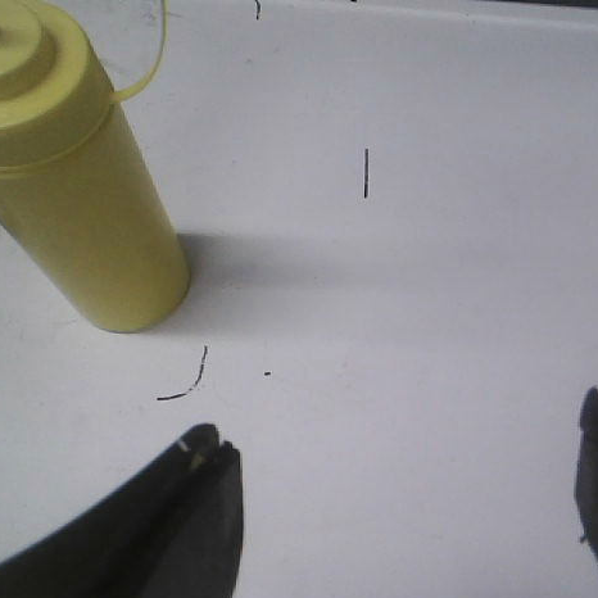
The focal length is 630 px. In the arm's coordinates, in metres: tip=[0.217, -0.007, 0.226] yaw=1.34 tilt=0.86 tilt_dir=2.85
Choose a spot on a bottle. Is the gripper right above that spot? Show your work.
Bottle: at (69, 186)
Spot straight below the gripper: (378, 572)
Error right in the picture ≈ -0.115 m
Error up in the picture ≈ 0.118 m
Picture right, in the arm's axes = (cos(yaw), sin(yaw)) = (cos(1.34), sin(1.34)) = (0.229, 0.973)
Picture up, in the arm's axes = (-sin(yaw), cos(yaw)) = (-0.973, 0.229)
Move = error right × picture right + error up × picture up = -0.115 × (0.229, 0.973) + 0.118 × (-0.973, 0.229) = (-0.141, -0.085) m
New position = tip + move = (0.217, -0.007) + (-0.141, -0.085) = (0.076, -0.092) m
Distance to move = √((-0.141)² + (-0.085)²) = 0.165 m
Lined up (within 0.02 m)? 0.165 ≥ 0.02, so no
